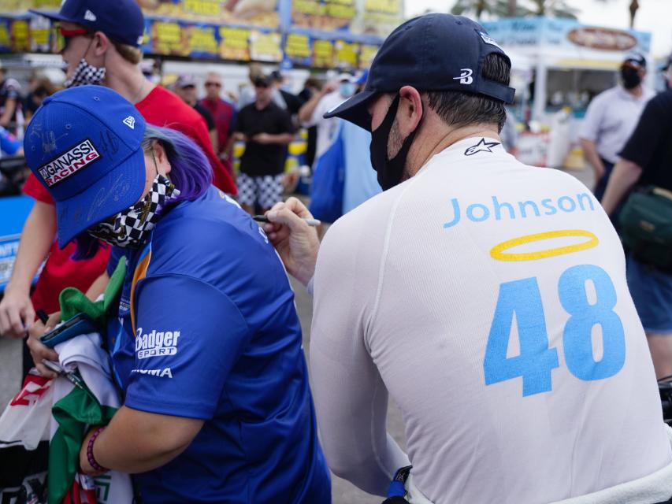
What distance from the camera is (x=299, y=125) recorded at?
1245cm

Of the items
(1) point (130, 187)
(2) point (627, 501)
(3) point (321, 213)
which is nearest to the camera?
(2) point (627, 501)

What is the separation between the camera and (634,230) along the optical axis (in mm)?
3679

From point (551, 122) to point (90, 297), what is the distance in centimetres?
1886

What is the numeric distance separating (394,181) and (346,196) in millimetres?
2690

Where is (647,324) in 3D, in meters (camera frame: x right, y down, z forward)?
(1.61, 0.38, 3.79)

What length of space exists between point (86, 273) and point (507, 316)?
72.0 inches

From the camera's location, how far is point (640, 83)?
583cm

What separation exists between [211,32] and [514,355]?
60.3 ft

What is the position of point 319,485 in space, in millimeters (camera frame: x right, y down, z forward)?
(-42, 591, 1848)

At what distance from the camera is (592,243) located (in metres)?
1.30

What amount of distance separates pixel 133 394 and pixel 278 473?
43 centimetres

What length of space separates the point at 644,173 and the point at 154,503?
3170 millimetres

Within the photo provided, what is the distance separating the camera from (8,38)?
18538mm

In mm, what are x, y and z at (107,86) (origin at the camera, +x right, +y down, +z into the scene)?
(-866, -629, 2757)

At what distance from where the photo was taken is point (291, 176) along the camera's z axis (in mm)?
7920

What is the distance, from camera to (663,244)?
3606 mm

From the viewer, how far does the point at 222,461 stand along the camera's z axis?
5.37ft

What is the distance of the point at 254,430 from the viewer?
164 centimetres

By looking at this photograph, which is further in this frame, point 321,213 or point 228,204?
point 321,213

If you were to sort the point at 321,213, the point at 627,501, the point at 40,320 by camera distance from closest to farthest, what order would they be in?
the point at 627,501
the point at 40,320
the point at 321,213

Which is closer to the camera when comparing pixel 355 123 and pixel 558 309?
pixel 558 309
